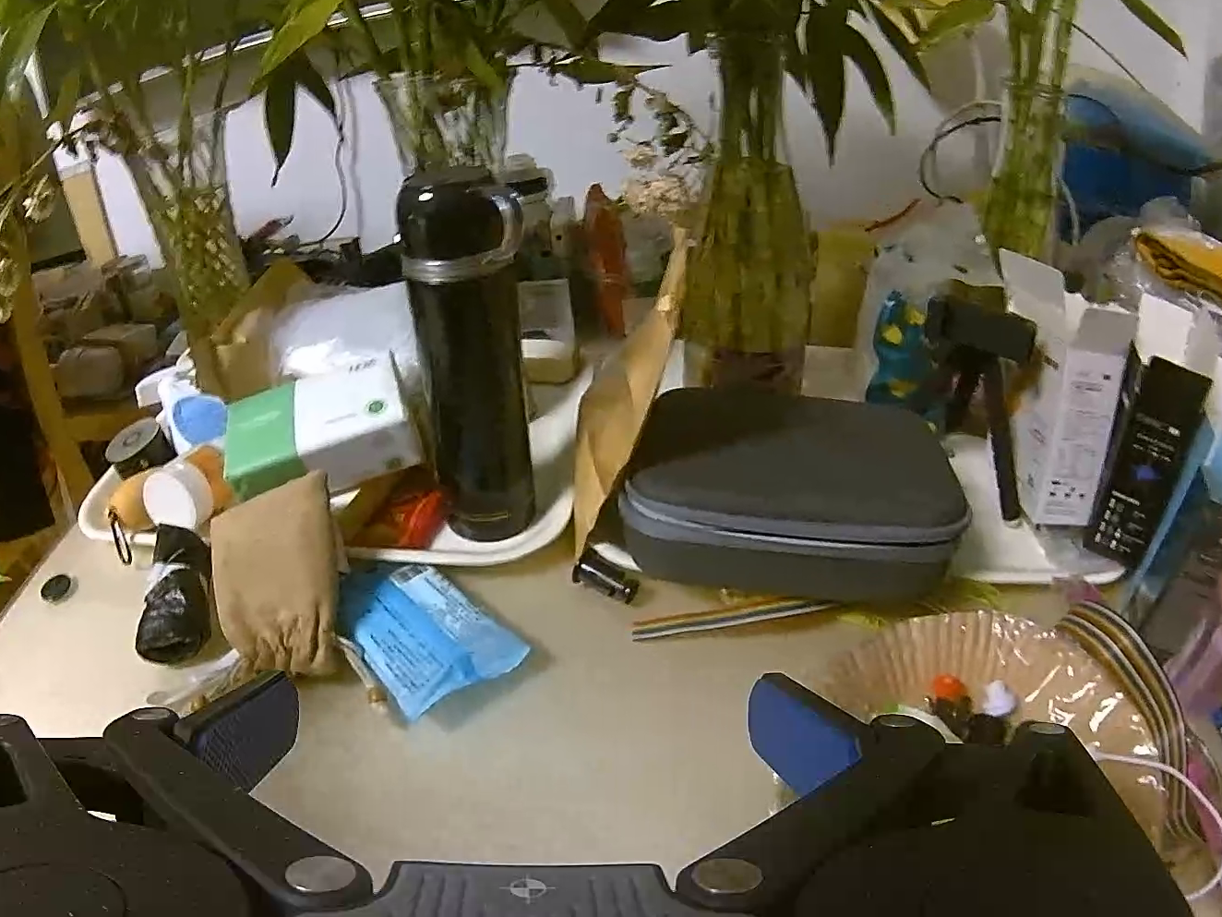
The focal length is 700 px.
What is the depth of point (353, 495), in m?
0.465
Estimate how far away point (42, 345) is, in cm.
68.6
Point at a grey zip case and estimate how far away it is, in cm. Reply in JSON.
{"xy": [748, 488], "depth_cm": 36.5}
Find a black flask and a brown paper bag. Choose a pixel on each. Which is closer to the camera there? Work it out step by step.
Black flask: pixel (456, 222), depth ≈ 33.2 cm
Brown paper bag: pixel (620, 384), depth ≈ 43.5 cm
Depths: 33.2 < 43.5
Answer: black flask
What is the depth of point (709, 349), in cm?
51.5
